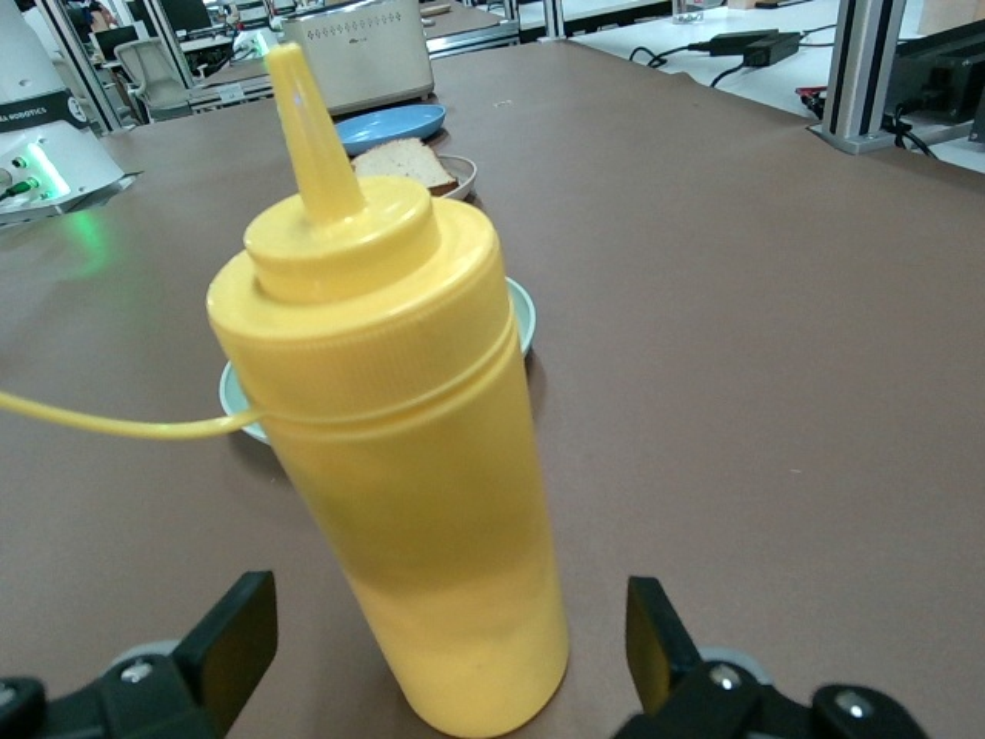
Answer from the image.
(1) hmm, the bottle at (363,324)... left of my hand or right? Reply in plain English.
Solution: To reach the bottle at (363,324), the hand has to go left.
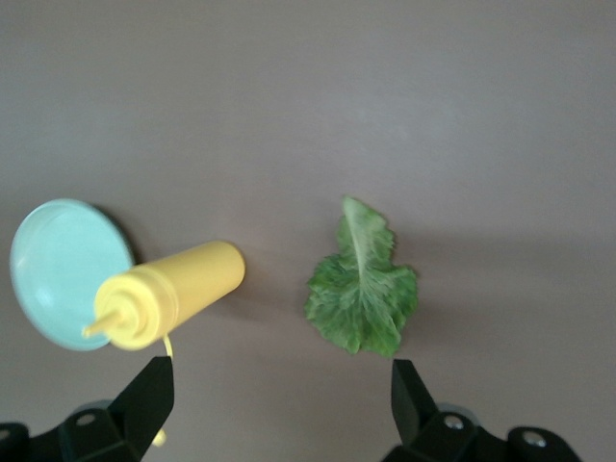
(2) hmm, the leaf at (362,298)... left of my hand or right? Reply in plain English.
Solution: To reach the leaf at (362,298), the hand has to go right.
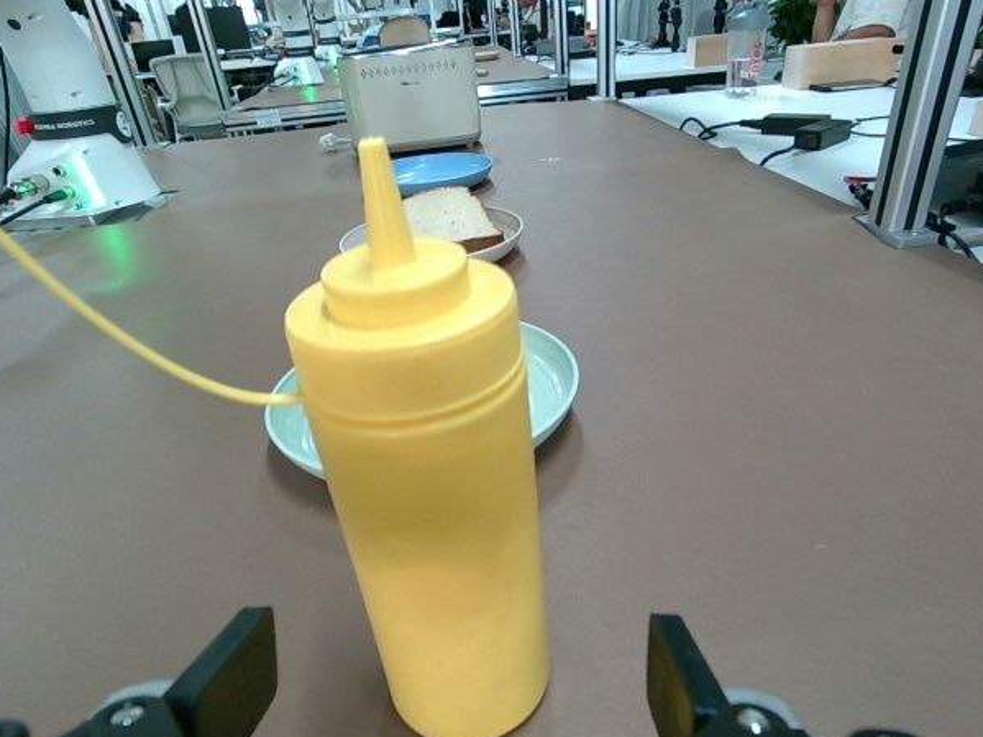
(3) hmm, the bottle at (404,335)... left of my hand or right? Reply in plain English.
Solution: To reach the bottle at (404,335), the hand has to go left.
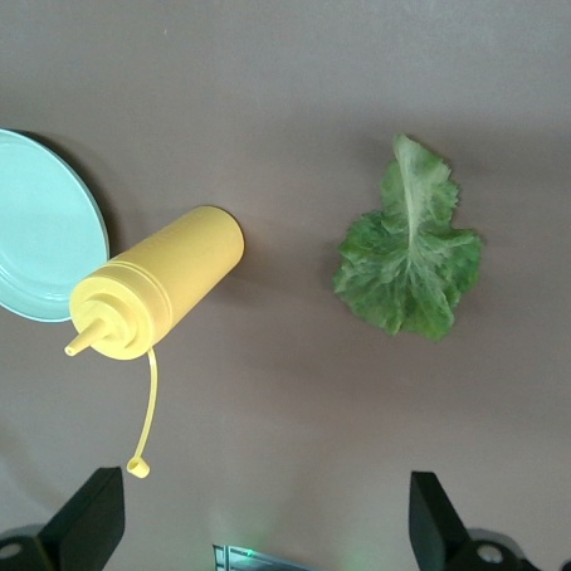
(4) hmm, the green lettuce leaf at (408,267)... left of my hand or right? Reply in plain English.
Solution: To reach the green lettuce leaf at (408,267), the hand has to go right.
